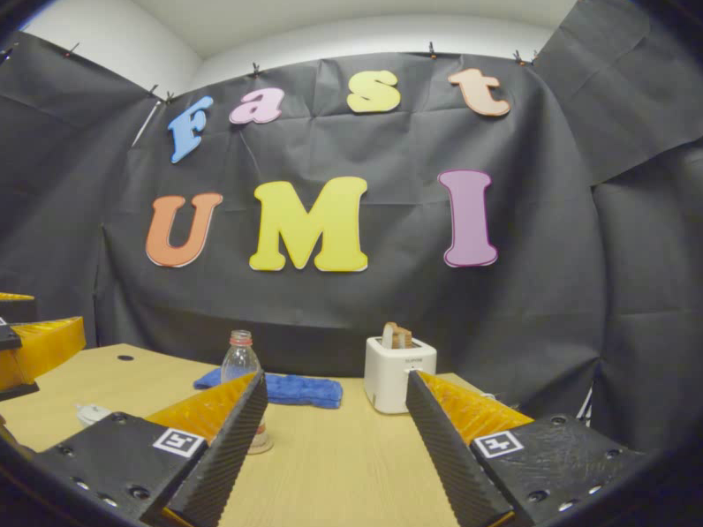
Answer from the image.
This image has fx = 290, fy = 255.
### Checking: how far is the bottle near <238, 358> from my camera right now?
363 mm

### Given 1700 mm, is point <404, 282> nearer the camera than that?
yes

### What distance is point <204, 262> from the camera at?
865 mm

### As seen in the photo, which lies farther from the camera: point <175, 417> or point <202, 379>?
point <202, 379>

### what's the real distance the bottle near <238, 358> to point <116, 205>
1257 mm

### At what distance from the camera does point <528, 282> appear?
687 mm

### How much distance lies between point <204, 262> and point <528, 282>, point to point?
1013 mm

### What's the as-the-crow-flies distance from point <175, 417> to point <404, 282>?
720 mm

